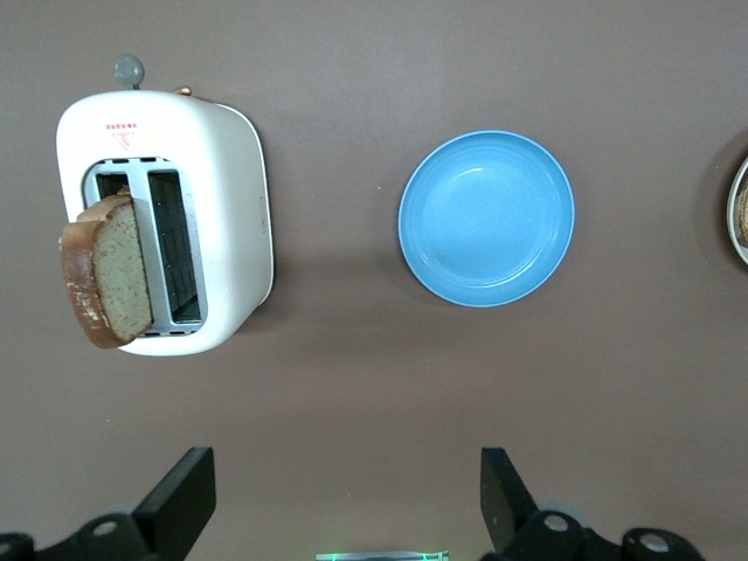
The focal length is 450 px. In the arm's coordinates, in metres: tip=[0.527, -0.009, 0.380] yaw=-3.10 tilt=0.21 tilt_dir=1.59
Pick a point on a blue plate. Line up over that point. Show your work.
Blue plate: at (486, 207)
Spot straight below the gripper: (370, 241)
Offset right in the image ~ 0.135 m
Offset up in the image ~ 0.038 m
Image right, in the arm's axes = (cos(yaw), sin(yaw)) = (cos(-3.10), sin(-3.10)) = (-0.999, -0.042)
Image up, in the arm's axes = (-sin(yaw), cos(yaw)) = (0.042, -0.999)
Move = offset right * image right + offset up * image up = 0.135 * (-0.999, -0.042) + 0.038 * (0.042, -0.999) = (-0.133, -0.044) m
New position = tip + move = (0.527, -0.009) + (-0.133, -0.044) = (0.394, -0.053) m
Length of the move = sqrt((-0.133)**2 + (-0.044)**2) = 0.140 m
Lined up to begin with (within 0.02 m)? 0.140 >= 0.02, so no
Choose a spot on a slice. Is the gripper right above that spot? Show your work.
Slice: at (102, 256)
Spot straight below the gripper: (370, 241)
Offset right in the image ~ -0.184 m
Offset up in the image ~ 0.038 m, ignoring height (the point only appears below the landing spot because of the viewpoint)
Image right, in the arm's axes = (cos(yaw), sin(yaw)) = (cos(-3.10), sin(-3.10)) = (-0.999, -0.042)
Image up, in the arm's axes = (-sin(yaw), cos(yaw)) = (0.042, -0.999)
Move = offset right * image right + offset up * image up = -0.184 * (-0.999, -0.042) + 0.038 * (0.042, -0.999) = (0.185, -0.030) m
New position = tip + move = (0.527, -0.009) + (0.185, -0.030) = (0.712, -0.039) m
Length of the move = sqrt(0.185**2 + (-0.030)**2) = 0.187 m
Lined up (within 0.02 m)? 0.187 >= 0.02, so no
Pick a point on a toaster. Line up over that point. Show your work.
Toaster: at (185, 152)
Spot straight below the gripper: (370, 241)
Offset right in the image ~ -0.140 m
Offset up in the image ~ 0.106 m
Image right, in the arm's axes = (cos(yaw), sin(yaw)) = (cos(-3.10), sin(-3.10)) = (-0.999, -0.042)
Image up, in the arm's axes = (-sin(yaw), cos(yaw)) = (0.042, -0.999)
Move = offset right * image right + offset up * image up = -0.140 * (-0.999, -0.042) + 0.106 * (0.042, -0.999) = (0.144, -0.100) m
New position = tip + move = (0.527, -0.009) + (0.144, -0.100) = (0.671, -0.109) m
Length of the move = sqrt(0.144**2 + (-0.100)**2) = 0.175 m
Lined up to begin with (within 0.02 m)? 0.175 >= 0.02, so no
